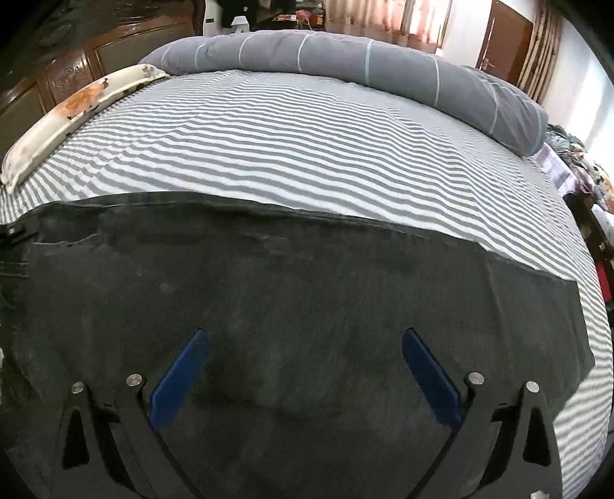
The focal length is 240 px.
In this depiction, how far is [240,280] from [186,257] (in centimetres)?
4.4

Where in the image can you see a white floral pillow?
(69, 111)

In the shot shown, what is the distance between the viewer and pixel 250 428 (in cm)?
9.7

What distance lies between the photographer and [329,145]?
0.261 m

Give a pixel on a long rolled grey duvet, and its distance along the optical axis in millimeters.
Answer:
(345, 65), 466 millimeters

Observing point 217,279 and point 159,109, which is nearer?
point 217,279

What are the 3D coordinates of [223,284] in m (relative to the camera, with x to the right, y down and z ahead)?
(-0.049, 0.014, 0.137)

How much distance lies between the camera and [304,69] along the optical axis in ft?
1.635

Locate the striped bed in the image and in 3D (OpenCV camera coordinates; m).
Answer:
[292, 146], at (-0.014, -0.132, 0.251)

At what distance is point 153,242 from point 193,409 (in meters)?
0.123

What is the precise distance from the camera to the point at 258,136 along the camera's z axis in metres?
0.261

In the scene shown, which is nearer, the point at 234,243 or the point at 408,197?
the point at 234,243

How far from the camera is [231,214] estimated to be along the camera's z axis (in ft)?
0.570

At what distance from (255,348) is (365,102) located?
477 millimetres

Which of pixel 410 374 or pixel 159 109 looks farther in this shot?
pixel 159 109

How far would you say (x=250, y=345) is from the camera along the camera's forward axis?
0.396 ft

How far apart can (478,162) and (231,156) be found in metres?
0.409

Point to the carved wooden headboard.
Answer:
[58, 69]

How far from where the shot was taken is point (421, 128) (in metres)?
0.348

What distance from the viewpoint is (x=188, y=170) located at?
0.215 metres

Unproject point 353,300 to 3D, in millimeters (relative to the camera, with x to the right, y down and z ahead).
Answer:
(31, 25, 149)
